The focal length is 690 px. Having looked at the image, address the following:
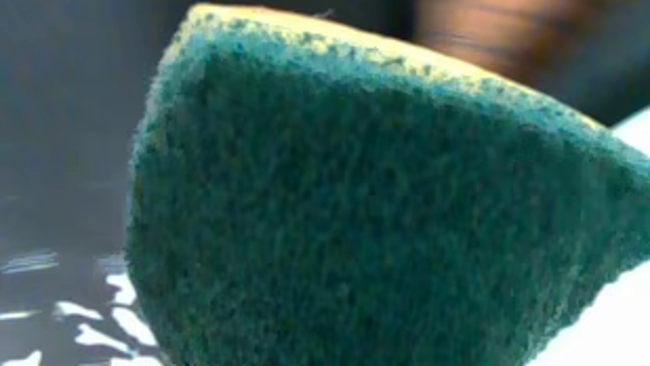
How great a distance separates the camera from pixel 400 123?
0.06 m

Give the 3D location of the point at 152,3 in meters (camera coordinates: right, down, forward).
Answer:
(-0.046, -0.048, 0.190)

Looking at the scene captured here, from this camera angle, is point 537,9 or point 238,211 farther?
point 537,9

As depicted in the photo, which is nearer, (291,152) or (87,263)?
(291,152)

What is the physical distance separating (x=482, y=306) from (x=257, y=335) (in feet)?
0.07

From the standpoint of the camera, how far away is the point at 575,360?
8.64 inches

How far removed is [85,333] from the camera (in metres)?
0.20

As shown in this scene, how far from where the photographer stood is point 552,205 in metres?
0.07

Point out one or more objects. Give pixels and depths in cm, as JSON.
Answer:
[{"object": "green sponge", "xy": [367, 259], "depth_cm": 6.4}]

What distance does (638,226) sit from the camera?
7.0 cm

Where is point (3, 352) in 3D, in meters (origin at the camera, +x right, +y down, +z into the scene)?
(-0.094, 0.049, 0.198)

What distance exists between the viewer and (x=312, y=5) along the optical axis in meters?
0.20

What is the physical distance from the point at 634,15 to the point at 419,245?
0.17m

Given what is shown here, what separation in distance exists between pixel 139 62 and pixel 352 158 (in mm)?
143

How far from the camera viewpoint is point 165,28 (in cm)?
19.1

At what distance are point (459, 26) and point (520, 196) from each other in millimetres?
145

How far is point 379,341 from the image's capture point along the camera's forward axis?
6.6cm
